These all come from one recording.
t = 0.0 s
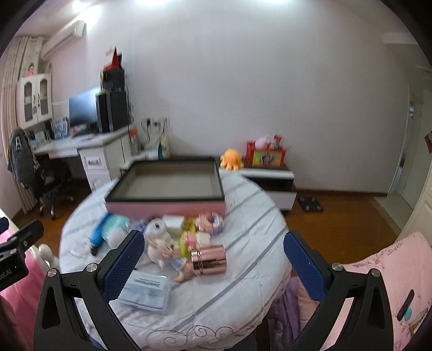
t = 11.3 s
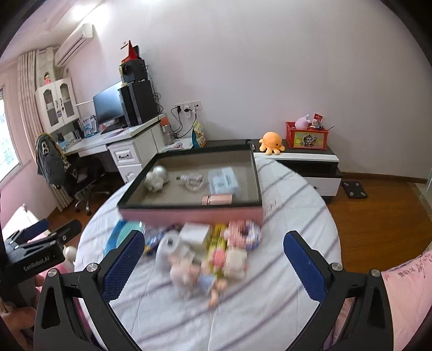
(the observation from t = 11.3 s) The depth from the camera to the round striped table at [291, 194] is 0.32 m.
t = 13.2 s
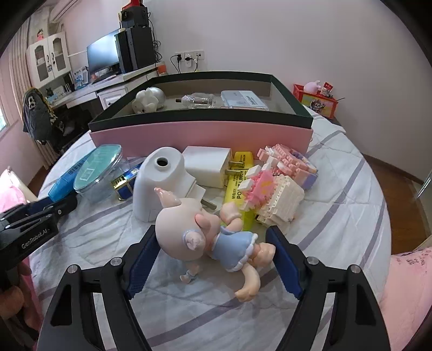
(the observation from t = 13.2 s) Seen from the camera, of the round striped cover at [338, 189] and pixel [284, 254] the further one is the round striped cover at [338, 189].
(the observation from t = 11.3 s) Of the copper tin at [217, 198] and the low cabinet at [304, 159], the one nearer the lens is the copper tin.
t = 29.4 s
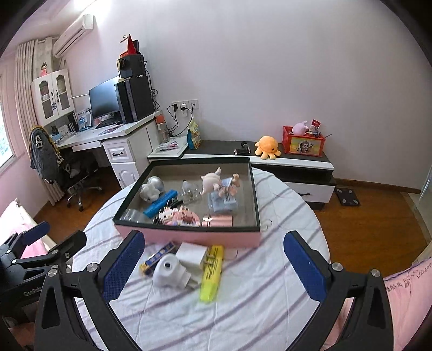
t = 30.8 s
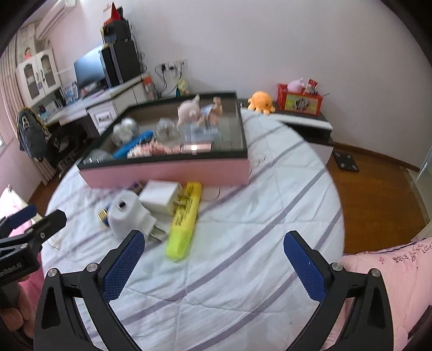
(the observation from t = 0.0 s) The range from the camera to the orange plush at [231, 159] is 1.30 m.
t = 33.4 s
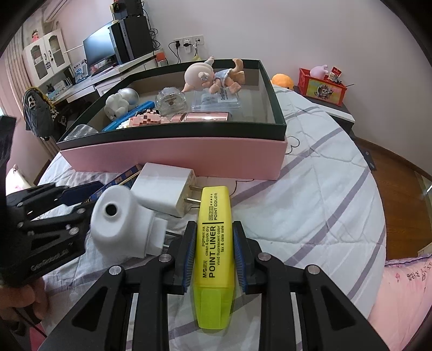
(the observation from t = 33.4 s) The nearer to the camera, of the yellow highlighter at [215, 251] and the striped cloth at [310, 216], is the yellow highlighter.
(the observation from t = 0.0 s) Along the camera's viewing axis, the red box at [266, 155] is 1.35 m out.
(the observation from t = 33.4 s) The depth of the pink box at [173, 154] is 0.14 m.
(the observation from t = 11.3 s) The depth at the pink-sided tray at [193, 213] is 0.28 m.
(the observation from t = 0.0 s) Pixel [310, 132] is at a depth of 1.42 m.
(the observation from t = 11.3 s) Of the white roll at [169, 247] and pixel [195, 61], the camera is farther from pixel [195, 61].
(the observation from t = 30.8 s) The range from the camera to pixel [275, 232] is 0.17 m.
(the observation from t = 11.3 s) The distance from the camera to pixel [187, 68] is 1.17 m.
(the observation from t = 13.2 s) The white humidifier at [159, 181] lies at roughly 0.11 m from the camera.
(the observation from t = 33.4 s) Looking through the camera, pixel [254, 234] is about 0.12 m away.
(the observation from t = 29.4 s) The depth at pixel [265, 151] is 1.14 m.
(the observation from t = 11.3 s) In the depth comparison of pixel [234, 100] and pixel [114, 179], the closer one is pixel [234, 100].
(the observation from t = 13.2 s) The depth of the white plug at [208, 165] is 0.15 m.
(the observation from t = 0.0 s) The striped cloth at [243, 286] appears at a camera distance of 0.22 m.
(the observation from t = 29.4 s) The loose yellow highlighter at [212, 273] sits 0.24 m from the camera.
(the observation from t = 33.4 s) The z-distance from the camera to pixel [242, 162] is 0.13 m.
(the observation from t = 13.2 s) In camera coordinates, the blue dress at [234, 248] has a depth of 0.09 m.
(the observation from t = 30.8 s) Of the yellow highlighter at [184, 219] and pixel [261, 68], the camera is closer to the yellow highlighter at [184, 219].
